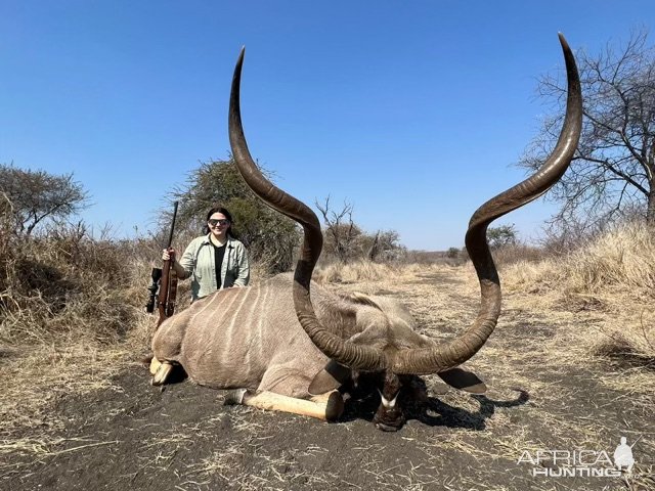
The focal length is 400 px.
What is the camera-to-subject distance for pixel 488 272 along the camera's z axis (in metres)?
2.77

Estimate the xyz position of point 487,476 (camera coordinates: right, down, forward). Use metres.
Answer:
(0.96, 1.39, 2.44)

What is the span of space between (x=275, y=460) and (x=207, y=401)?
122cm

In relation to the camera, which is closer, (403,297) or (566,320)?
(566,320)

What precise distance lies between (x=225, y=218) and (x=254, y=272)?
6.29m

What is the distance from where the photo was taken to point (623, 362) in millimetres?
4242

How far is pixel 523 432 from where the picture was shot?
2.97m

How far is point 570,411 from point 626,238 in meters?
6.37

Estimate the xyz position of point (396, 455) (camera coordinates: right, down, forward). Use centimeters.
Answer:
(45, 138, 264)

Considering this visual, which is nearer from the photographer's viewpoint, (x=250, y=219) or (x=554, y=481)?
(x=554, y=481)

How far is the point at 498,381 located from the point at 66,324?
5350 mm

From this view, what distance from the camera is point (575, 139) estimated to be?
239 cm

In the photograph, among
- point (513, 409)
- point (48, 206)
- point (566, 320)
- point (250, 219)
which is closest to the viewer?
point (513, 409)

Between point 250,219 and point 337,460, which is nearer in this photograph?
point 337,460

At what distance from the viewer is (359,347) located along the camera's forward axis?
282cm

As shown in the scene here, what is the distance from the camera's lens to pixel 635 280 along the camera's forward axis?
6820 millimetres

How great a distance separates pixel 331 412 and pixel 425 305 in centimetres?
671

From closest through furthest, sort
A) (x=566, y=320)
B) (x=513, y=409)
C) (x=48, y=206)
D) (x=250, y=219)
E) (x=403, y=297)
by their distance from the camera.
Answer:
1. (x=513, y=409)
2. (x=566, y=320)
3. (x=403, y=297)
4. (x=250, y=219)
5. (x=48, y=206)

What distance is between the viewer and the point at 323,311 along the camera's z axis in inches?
147

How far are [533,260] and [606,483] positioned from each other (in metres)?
15.7

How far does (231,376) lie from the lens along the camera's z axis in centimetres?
386

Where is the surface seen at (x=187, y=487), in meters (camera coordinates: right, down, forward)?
(-0.81, 1.40, 2.34)

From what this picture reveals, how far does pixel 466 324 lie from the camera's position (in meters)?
6.99
